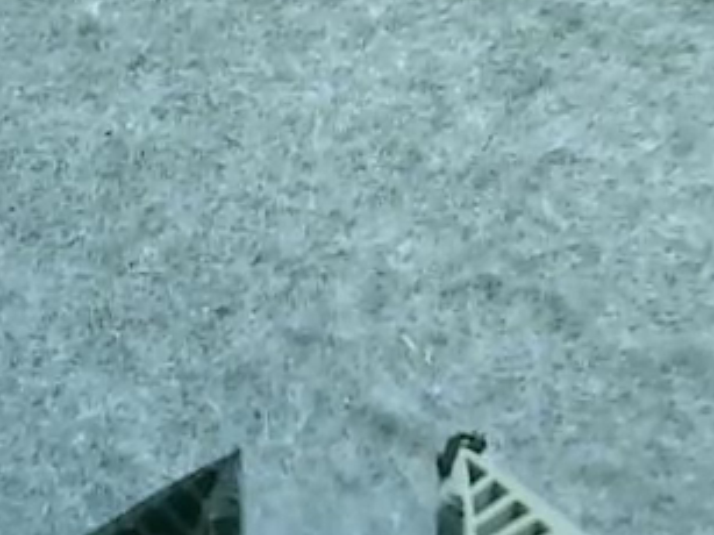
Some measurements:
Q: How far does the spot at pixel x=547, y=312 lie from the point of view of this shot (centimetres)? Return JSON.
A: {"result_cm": 16.8}
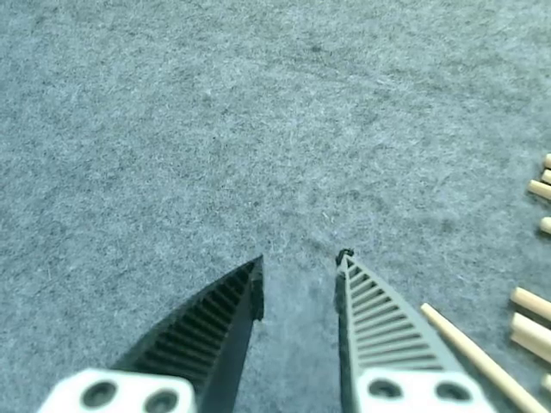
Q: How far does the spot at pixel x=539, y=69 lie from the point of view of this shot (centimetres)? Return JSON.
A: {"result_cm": 16.8}
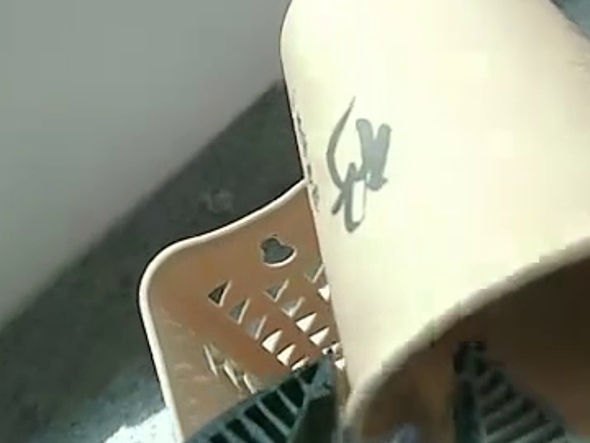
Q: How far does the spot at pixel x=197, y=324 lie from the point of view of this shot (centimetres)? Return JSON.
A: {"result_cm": 24.6}
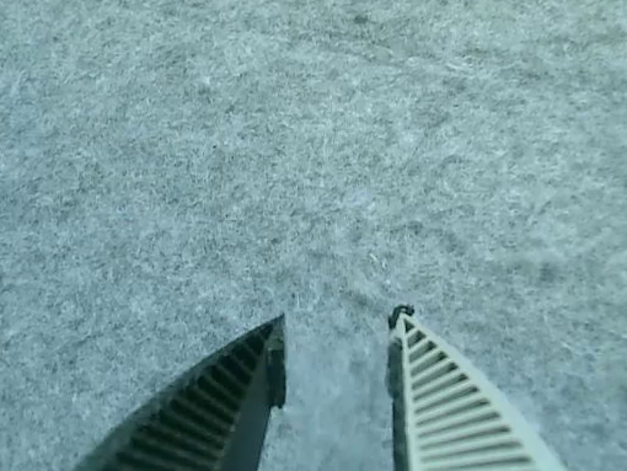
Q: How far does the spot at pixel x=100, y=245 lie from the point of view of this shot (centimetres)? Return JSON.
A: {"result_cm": 19.4}
